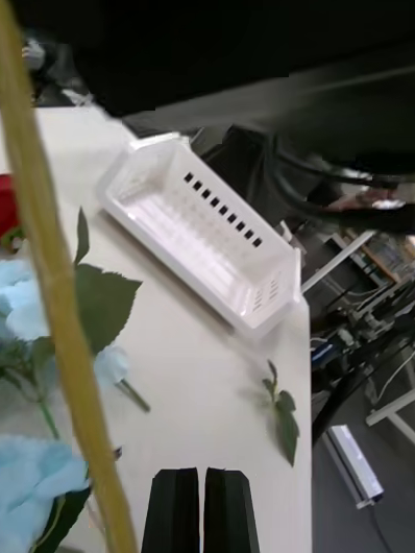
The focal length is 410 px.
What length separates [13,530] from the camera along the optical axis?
176 mm

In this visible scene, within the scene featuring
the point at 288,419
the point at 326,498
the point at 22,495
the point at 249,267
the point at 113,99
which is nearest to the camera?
the point at 113,99

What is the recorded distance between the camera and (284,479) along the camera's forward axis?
53.1 centimetres

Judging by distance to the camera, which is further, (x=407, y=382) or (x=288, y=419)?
(x=407, y=382)

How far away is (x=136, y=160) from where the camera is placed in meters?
0.673

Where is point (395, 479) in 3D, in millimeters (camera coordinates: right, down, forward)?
(1070, 1155, 2311)

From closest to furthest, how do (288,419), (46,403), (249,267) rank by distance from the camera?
(46,403) < (288,419) < (249,267)

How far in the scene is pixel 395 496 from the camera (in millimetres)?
2177

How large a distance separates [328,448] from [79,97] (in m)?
2.481

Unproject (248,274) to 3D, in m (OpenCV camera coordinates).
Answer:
(0.087, -0.003, 0.874)

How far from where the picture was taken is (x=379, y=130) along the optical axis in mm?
93

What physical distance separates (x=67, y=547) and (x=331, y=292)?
3693mm

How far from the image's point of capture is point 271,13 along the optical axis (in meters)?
0.061

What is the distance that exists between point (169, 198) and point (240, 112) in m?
0.785

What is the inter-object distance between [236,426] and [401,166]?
0.478m

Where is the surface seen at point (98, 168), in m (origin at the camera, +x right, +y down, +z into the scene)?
(-0.202, -0.201, 0.756)

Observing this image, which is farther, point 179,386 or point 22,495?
point 179,386

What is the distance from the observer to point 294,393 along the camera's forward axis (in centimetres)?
69.8

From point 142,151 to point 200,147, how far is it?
2.930ft

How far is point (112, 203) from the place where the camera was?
2.061ft

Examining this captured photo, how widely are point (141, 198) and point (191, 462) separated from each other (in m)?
0.493

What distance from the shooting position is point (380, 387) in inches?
115.35

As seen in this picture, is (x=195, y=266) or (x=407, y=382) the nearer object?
(x=195, y=266)
